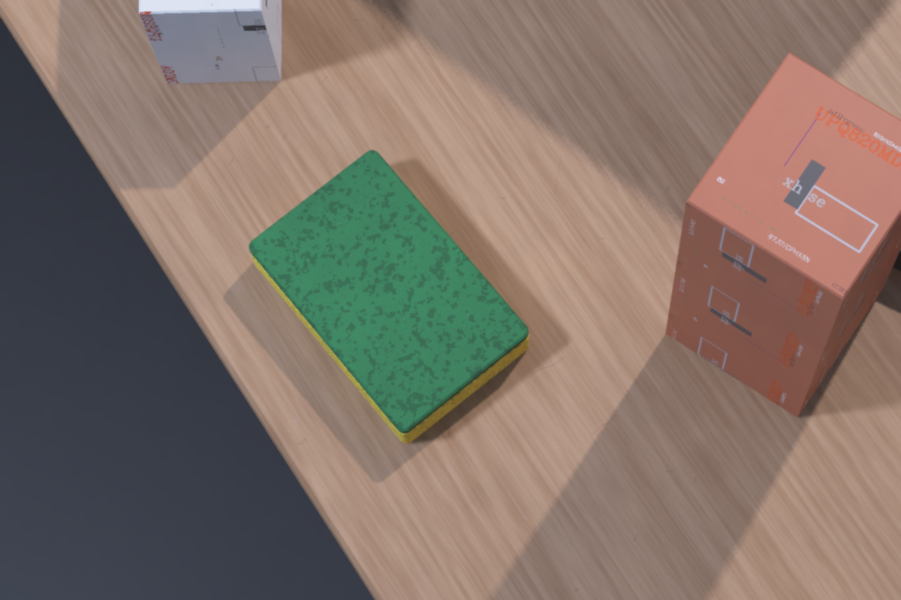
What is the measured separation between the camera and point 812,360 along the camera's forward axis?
105.5 cm

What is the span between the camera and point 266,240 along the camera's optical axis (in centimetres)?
115.1

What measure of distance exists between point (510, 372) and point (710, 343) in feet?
0.308

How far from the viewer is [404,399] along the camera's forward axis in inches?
44.41

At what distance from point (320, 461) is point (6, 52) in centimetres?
107.4

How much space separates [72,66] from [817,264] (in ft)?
1.342

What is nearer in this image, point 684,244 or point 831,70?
point 684,244

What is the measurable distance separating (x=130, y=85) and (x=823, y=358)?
14.09 inches

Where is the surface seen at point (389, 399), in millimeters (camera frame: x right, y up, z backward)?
(-27, -44, -1128)

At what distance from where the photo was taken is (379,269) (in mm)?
1145

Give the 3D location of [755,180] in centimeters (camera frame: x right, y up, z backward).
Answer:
(11.7, 4.6, -97.7)

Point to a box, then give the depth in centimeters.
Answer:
[789,235], 97.0 centimeters

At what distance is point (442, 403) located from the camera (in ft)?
3.704

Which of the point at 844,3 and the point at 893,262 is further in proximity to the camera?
the point at 844,3

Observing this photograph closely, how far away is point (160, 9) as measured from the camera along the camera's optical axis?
1119 mm

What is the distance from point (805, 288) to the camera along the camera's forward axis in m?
0.978

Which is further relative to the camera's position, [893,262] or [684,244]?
[893,262]

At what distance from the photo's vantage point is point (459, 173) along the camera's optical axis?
118.4cm
